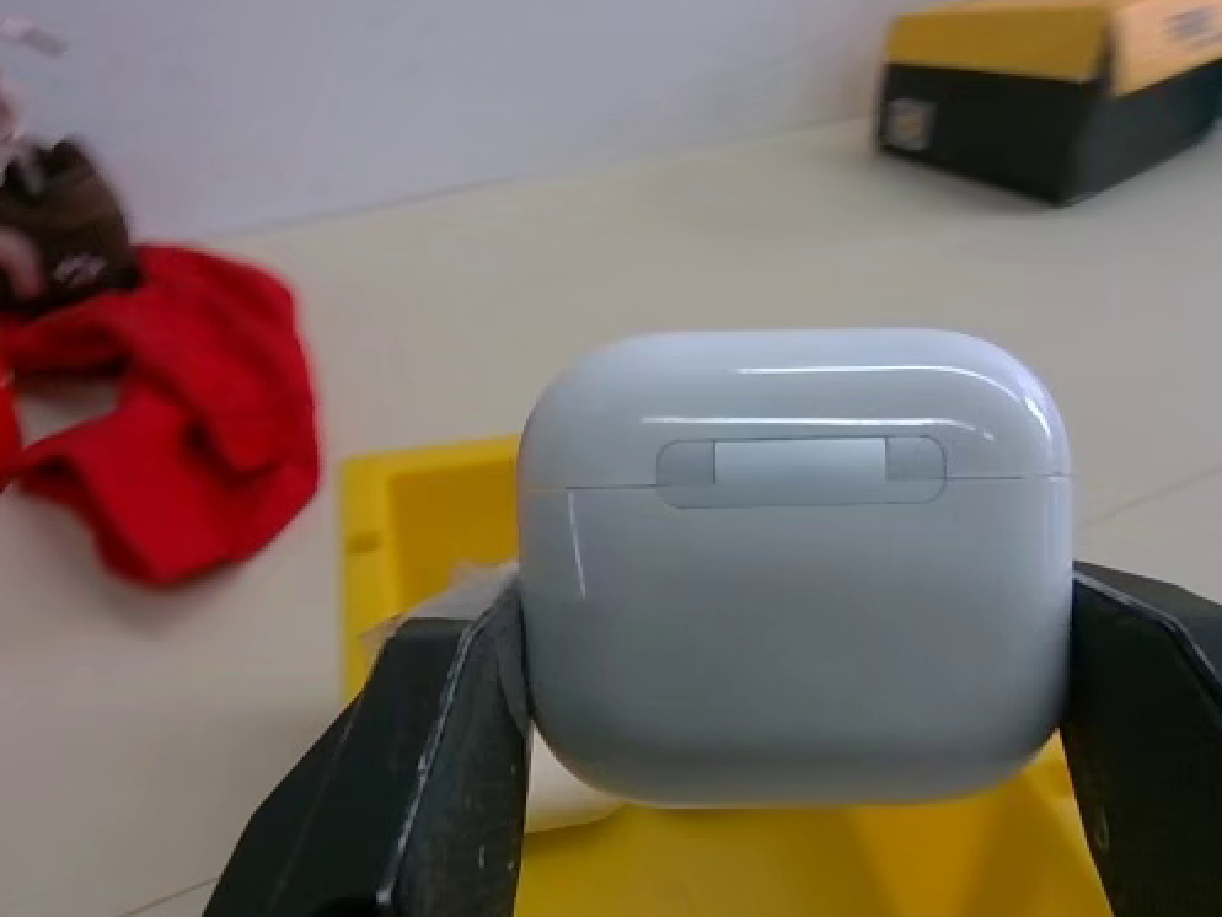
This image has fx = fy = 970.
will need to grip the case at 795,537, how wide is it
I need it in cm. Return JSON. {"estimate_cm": 5}
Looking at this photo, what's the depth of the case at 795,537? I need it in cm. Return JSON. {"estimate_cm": 9}
